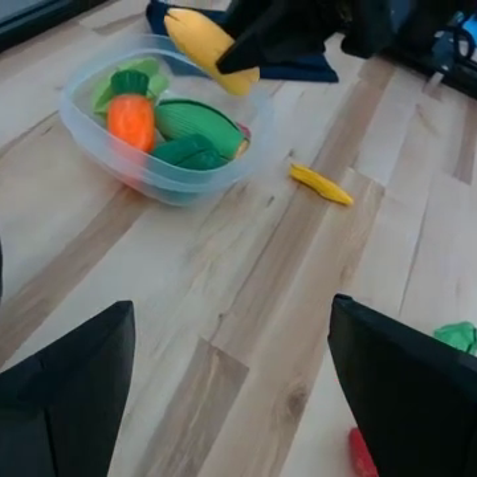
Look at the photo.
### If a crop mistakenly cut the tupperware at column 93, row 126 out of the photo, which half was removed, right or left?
left

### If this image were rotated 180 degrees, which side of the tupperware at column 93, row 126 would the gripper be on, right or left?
left

